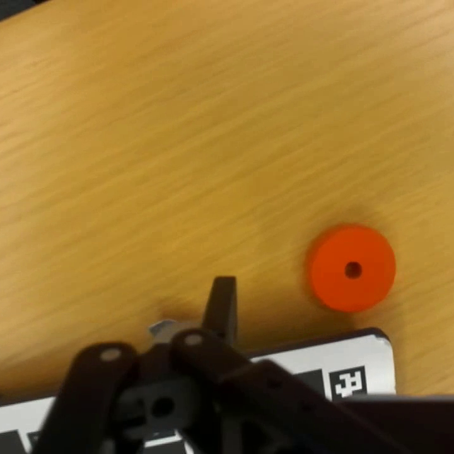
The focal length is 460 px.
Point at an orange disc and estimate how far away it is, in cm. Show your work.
Position in the image: (352, 260)
Edges: (308, 265), (395, 270)
Apparent span = sqrt((395 - 308)**2 + (270 - 265)**2) = 87 px
Real span ~ 3.7 cm
Distance from the camera = focal length * real span / apparent span = 460 * 3.7 / 87 = 19.6 cm
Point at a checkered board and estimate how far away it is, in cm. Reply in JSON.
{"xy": [341, 364], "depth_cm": 18.7}
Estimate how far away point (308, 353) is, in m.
0.18
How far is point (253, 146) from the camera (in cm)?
18.5
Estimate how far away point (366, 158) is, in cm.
19.1
